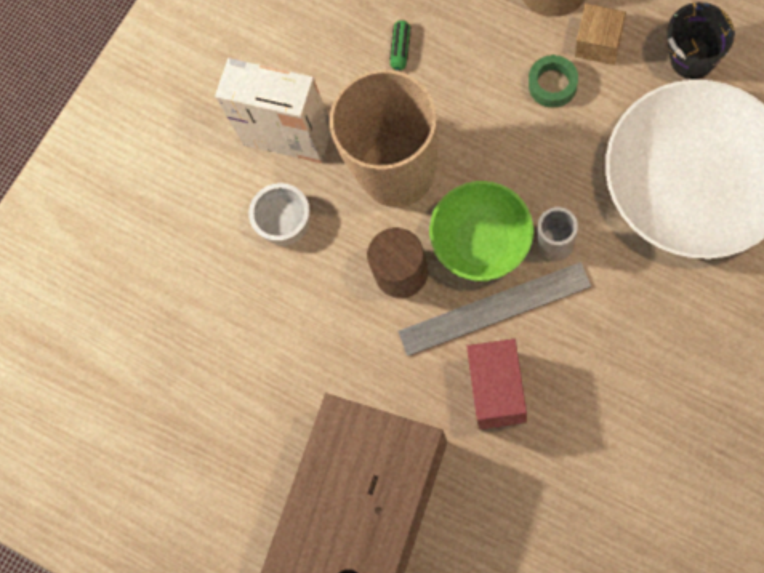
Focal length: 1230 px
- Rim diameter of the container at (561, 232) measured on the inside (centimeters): 3.0
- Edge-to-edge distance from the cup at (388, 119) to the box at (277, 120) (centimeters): 2.9
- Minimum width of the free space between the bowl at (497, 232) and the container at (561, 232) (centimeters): 0.4
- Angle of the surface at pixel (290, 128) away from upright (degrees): 0
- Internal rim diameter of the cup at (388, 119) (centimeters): 8.8
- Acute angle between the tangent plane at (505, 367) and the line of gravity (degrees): 90
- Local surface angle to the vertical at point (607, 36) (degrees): 89
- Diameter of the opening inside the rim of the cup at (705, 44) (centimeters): 5.6
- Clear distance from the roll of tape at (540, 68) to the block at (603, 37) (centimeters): 1.3
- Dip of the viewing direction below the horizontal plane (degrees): 74
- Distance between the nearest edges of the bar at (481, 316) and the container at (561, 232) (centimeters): 0.9
